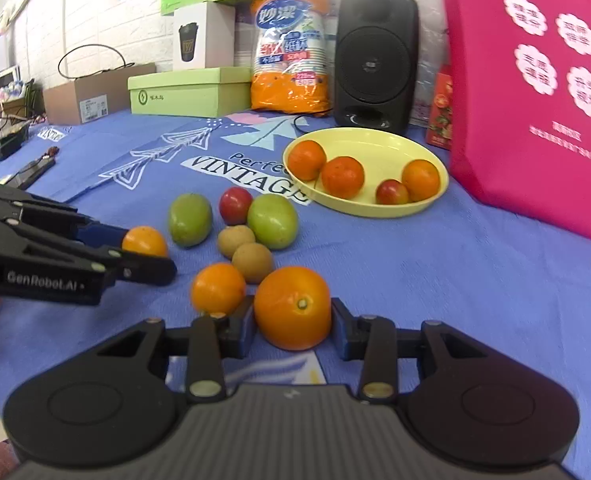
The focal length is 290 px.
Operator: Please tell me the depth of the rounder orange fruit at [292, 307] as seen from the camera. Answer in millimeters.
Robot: 114mm
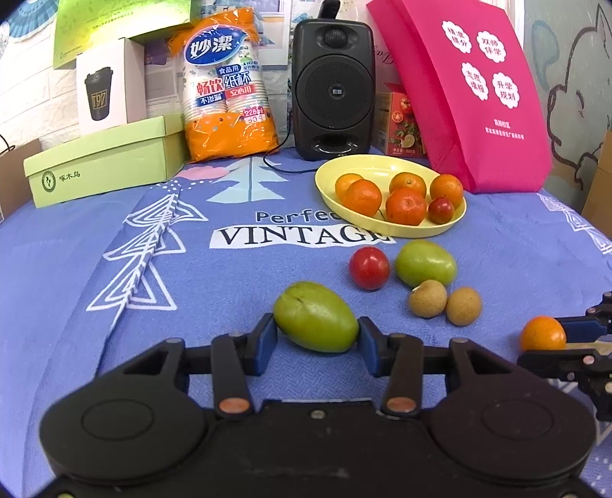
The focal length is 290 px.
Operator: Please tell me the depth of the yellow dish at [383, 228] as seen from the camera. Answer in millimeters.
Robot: 262mm
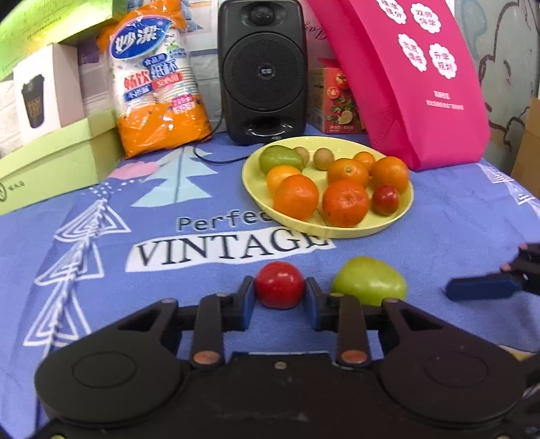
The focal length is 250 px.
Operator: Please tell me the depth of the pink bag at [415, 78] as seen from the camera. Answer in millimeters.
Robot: 281mm
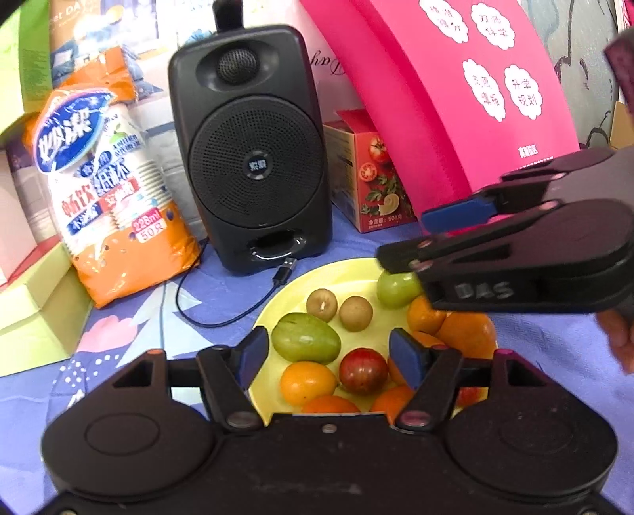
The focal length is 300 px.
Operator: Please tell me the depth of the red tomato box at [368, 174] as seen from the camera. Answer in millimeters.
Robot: 288mm
